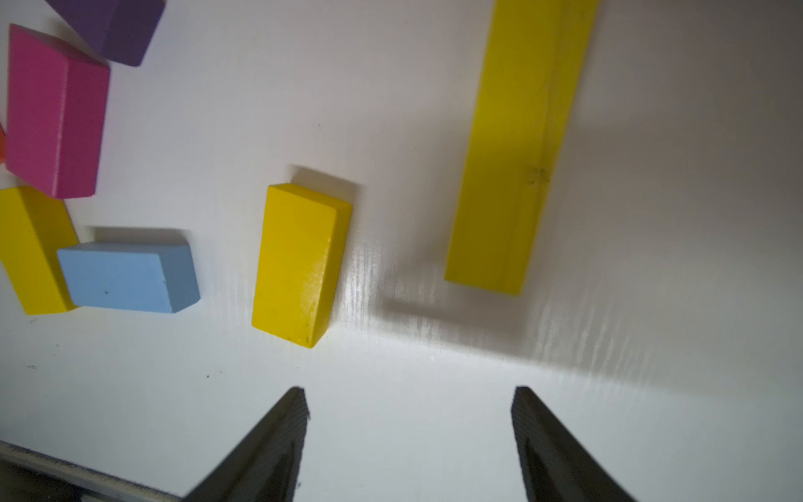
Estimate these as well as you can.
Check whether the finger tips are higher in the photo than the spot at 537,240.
No.
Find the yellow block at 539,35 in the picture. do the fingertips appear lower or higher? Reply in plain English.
In the picture, the fingertips appear lower than the yellow block at 539,35.
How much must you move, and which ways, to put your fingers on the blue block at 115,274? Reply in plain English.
It needs 133 millimetres left, 20 millimetres up and 47 millimetres forward.
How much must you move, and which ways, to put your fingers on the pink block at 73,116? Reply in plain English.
It needs 141 millimetres left, 82 millimetres up and 66 millimetres forward.
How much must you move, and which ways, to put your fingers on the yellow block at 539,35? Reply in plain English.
It needs 41 millimetres right, 104 millimetres up and 42 millimetres forward.
